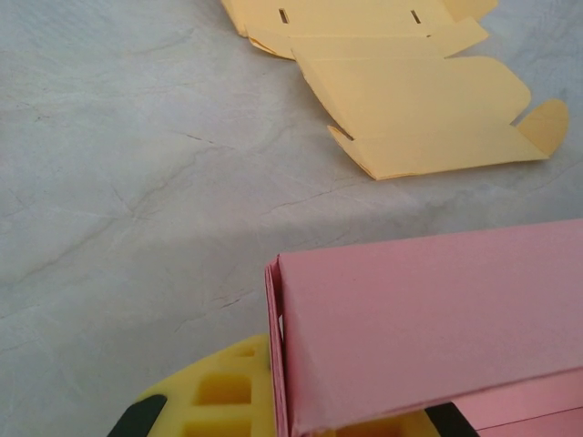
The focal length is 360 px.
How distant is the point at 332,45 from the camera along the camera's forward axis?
32.1 centimetres

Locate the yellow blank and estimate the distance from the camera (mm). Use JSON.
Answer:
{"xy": [410, 100], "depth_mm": 284}

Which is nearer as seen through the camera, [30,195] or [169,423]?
[169,423]

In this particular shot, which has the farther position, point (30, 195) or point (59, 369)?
point (30, 195)

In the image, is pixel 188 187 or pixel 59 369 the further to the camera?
pixel 188 187

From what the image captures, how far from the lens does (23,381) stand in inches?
5.36

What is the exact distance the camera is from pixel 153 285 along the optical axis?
166 millimetres

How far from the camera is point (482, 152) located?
25.5cm

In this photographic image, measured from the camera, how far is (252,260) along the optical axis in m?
0.18

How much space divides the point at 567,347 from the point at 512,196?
0.691ft

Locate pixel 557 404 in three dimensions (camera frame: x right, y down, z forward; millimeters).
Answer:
(109, 75, 143)

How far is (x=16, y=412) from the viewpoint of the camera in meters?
0.13

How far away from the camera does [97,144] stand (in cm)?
21.4

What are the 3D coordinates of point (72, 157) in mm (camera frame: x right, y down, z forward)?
(-124, -36, 205)

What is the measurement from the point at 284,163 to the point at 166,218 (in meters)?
0.08

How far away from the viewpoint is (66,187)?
7.56 inches

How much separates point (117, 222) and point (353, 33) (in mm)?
281

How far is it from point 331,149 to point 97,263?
0.15 meters
